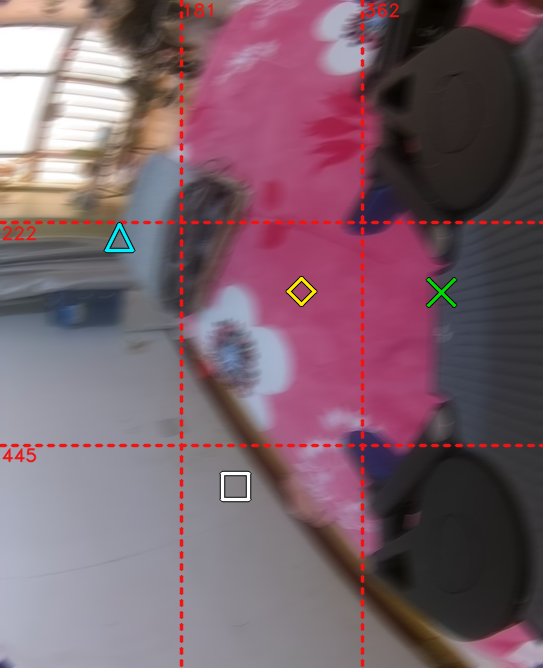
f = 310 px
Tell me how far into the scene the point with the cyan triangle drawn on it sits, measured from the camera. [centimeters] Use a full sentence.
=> The point with the cyan triangle drawn on it lies at roughly 56.2 centimeters from the camera.
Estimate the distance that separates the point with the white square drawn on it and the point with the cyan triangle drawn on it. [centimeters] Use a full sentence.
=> Measured in 3D, the distance from the point with the white square drawn on it to the point with the cyan triangle drawn on it is 94.9 centimeters.
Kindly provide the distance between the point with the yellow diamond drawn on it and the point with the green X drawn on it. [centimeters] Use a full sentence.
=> In the real scene, the point with the yellow diamond drawn on it and the point with the green X drawn on it are separated by 32.1 centimeters, point to point.
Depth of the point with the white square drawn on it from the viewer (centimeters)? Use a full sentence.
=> Relative to the camera, the point with the white square drawn on it sits at a depth of 107.5 centimeters.
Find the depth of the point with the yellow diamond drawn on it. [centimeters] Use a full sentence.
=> Looking through the camera, the point with the yellow diamond drawn on it is about 38.0 centimeters away.
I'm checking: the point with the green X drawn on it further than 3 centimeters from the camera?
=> Yes
